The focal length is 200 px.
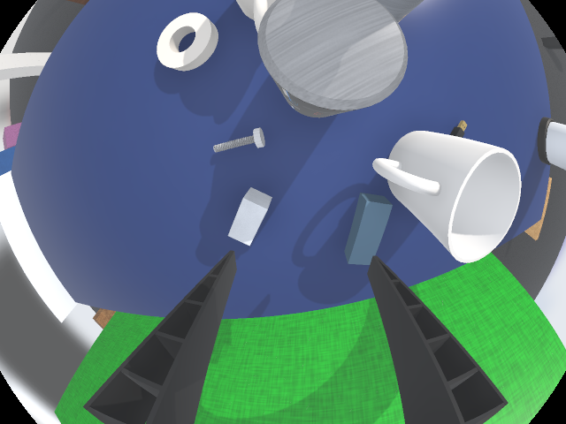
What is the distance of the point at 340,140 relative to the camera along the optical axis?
18.7 centimetres

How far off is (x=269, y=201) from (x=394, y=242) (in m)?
0.17

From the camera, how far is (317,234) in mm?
235

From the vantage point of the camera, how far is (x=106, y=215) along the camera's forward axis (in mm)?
257

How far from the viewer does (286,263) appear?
257 millimetres

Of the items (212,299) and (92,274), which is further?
(92,274)

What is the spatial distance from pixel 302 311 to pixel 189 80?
1.161 feet

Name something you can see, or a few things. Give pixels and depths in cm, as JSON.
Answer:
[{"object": "can", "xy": [332, 54], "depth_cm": 6.0}, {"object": "mug", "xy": [451, 174], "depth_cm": 9.5}, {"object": "block", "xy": [249, 215], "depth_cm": 19.3}, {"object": "bolt", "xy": [246, 140], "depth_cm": 18.3}, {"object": "plug", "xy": [459, 129], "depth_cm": 15.1}]

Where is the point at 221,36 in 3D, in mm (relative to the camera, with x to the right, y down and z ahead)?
(-64, -182, 147)

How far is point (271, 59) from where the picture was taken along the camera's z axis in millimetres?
64

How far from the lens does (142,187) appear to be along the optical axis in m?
0.23

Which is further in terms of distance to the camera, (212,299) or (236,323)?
(236,323)

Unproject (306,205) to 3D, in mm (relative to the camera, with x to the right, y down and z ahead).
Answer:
(26, -7, 220)

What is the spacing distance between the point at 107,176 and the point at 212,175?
0.19 metres

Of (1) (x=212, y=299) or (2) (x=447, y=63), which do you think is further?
(2) (x=447, y=63)

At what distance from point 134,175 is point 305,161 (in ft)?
0.74

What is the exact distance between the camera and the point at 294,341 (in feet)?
1.49

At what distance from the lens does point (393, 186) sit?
0.19 meters
